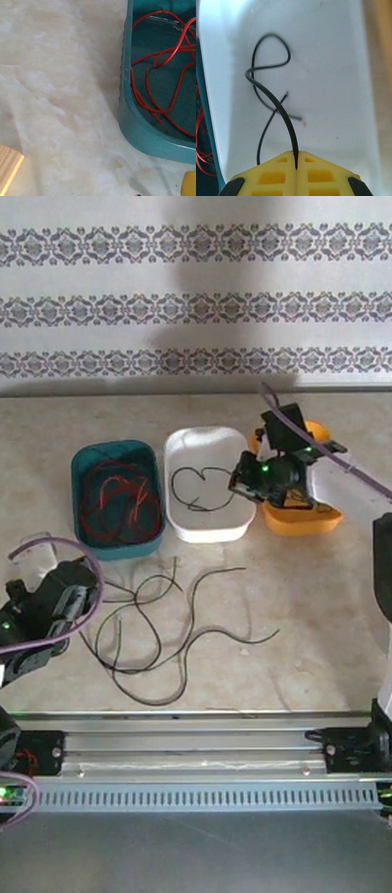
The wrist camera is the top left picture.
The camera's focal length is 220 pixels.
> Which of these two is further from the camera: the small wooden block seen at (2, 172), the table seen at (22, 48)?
the table
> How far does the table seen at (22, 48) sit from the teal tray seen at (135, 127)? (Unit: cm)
approximately 17.7 centimetres
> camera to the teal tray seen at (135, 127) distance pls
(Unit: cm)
approximately 18.9 centimetres
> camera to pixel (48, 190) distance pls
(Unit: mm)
approximately 196 millimetres
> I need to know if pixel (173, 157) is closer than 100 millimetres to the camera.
no
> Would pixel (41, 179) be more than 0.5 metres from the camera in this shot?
no
